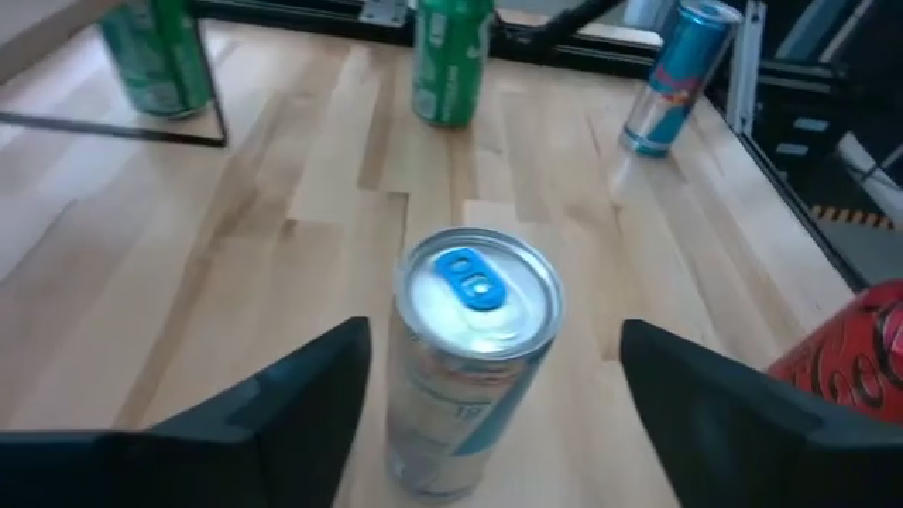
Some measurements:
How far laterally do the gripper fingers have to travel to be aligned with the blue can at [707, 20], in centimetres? right by 19.6
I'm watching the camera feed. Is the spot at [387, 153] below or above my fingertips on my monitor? Above.
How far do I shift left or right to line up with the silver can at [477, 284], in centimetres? left by 0.4
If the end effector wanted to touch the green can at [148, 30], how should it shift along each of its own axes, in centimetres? left by 23.9 / up by 10.0 / forward by 27.6
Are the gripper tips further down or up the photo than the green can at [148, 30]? Down.
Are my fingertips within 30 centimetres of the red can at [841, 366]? Yes.
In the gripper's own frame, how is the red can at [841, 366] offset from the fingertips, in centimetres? right by 16.0 / down by 5.7 / forward by 7.5
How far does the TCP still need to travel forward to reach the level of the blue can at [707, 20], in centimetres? 32.1
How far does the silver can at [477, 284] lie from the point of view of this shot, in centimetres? 13.9
